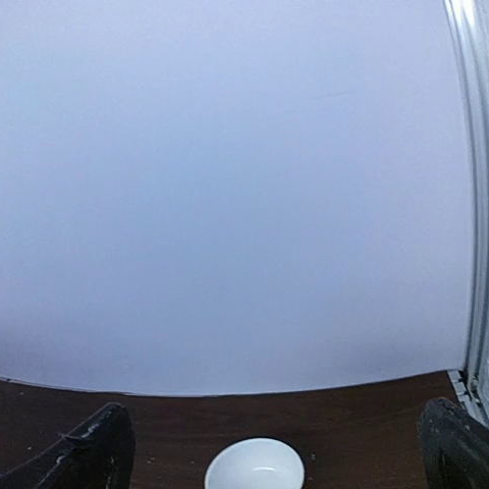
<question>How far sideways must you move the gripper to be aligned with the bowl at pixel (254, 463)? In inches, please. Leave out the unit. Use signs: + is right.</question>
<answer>-1.0</answer>
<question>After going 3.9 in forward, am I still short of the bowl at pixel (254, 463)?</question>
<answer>yes</answer>
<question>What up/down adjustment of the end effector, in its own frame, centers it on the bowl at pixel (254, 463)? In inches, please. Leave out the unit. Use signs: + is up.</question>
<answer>-12.4</answer>
